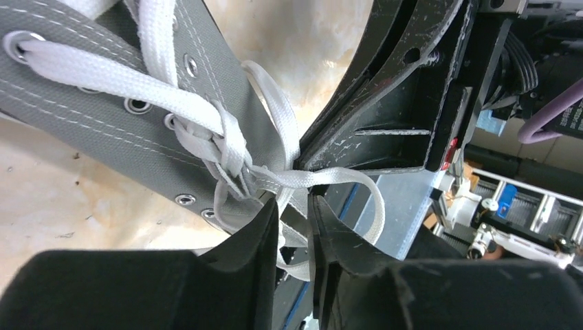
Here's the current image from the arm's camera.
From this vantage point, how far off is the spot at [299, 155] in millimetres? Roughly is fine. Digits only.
146
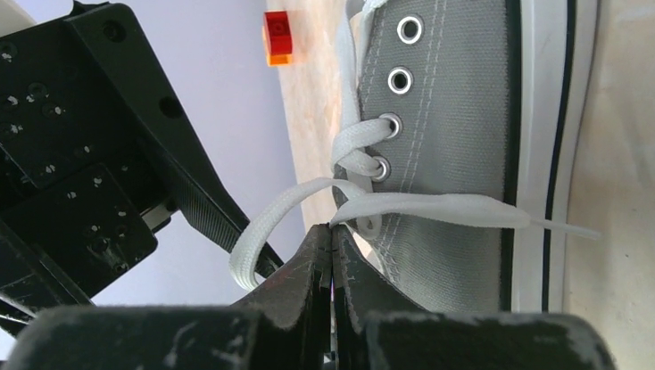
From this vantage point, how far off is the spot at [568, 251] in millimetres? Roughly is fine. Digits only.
130
